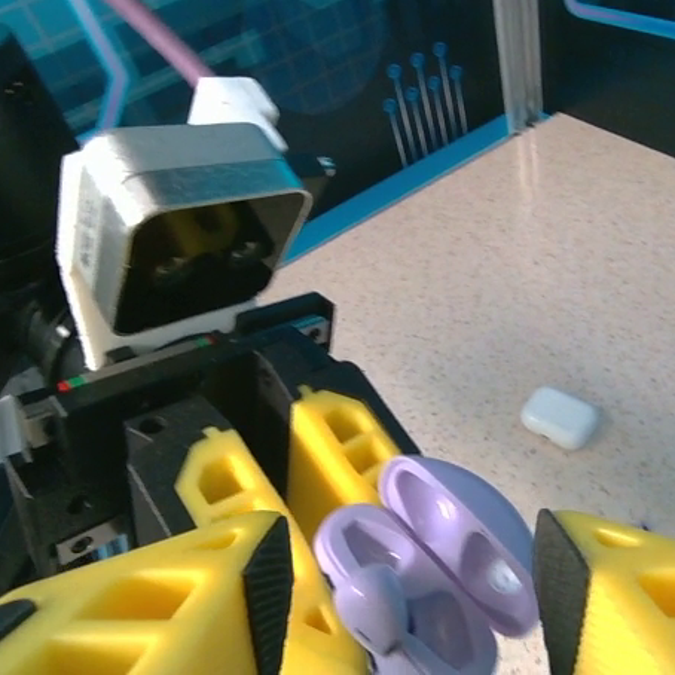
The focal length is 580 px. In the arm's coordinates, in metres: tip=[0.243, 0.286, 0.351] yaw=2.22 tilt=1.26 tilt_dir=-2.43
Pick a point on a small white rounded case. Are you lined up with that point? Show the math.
Small white rounded case: at (561, 417)
Spot straight below the gripper: (449, 623)
Error right in the picture ≈ 0.063 m
Error up in the picture ≈ 0.246 m
Picture right, in the arm's axes = (cos(yaw), sin(yaw)) = (cos(2.22), sin(2.22)) = (-0.605, 0.797)
Picture up, in the arm's axes = (-sin(yaw), cos(yaw)) = (-0.797, -0.605)
Move = error right * picture right + error up * picture up = 0.063 * (-0.605, 0.797) + 0.246 * (-0.797, -0.605) = (-0.234, -0.099) m
Goal = tip + move = (0.243, 0.286) + (-0.234, -0.099) = (0.009, 0.187) m
Length of the move = sqrt((-0.234)^2 + (-0.099)^2) = 0.254 m
Lined up (within 0.02 m)? 0.254 >= 0.02, so no
